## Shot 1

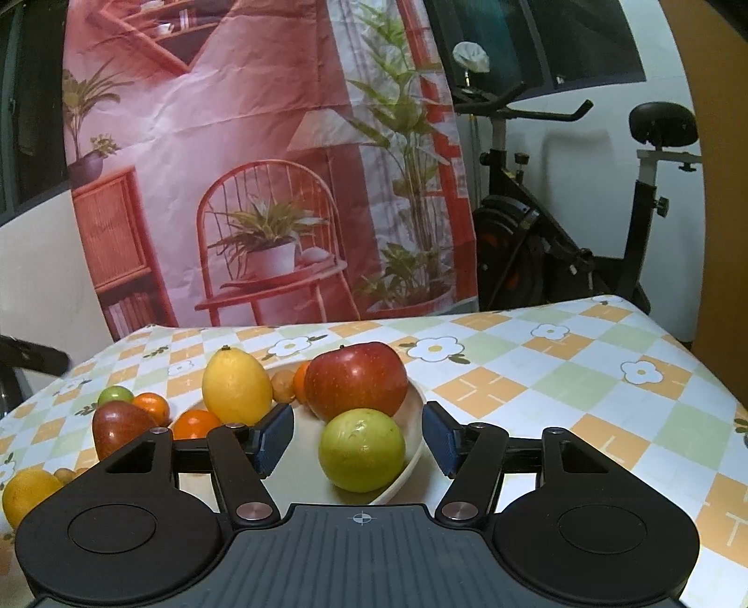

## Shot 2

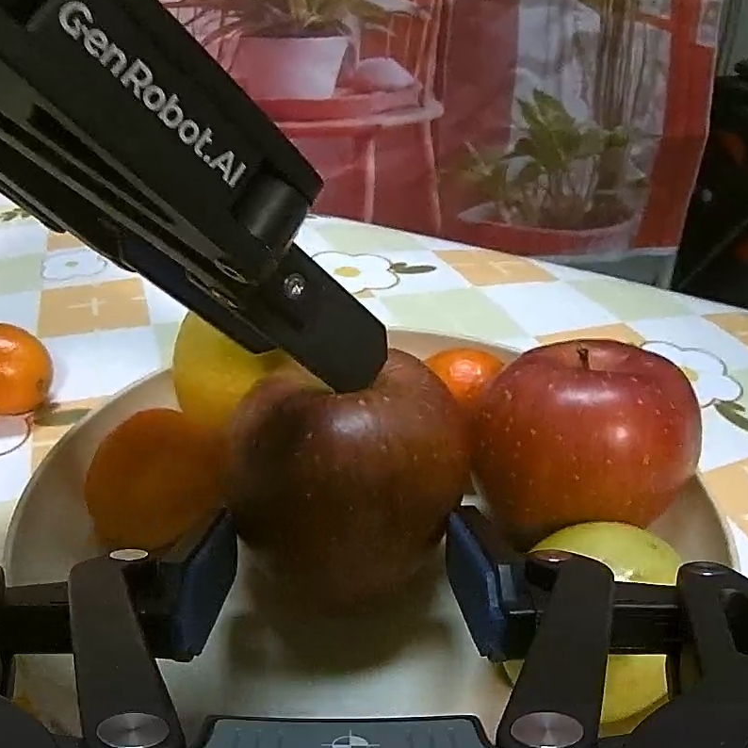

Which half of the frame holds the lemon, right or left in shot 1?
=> left
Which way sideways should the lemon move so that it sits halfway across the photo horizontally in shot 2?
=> right
